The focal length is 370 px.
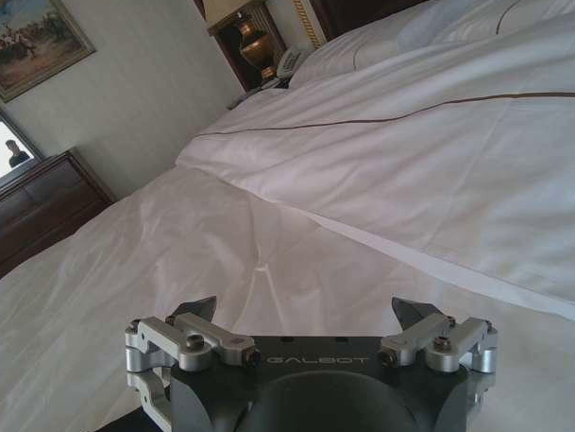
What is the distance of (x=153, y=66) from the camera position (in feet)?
10.379

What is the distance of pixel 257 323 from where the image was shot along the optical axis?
423 mm

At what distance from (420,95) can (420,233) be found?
23.3cm

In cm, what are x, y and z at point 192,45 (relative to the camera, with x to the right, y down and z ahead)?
(-83.9, -149.8, 325.5)

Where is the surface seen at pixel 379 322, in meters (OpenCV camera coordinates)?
(0.088, 0.103, 0.354)

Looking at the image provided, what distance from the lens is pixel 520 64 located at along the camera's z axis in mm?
406

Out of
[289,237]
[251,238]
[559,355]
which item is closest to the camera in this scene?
[559,355]

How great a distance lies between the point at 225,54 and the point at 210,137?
97.23 inches

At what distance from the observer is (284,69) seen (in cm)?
204.1

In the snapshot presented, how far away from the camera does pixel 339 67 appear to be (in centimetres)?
134.2

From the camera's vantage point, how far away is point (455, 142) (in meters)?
0.387

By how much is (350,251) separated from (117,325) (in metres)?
0.416

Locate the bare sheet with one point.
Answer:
(367, 179)

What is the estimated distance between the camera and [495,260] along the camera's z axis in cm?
28.5

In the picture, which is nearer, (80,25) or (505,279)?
(505,279)

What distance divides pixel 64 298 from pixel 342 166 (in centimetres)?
72.5

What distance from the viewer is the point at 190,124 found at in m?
3.392
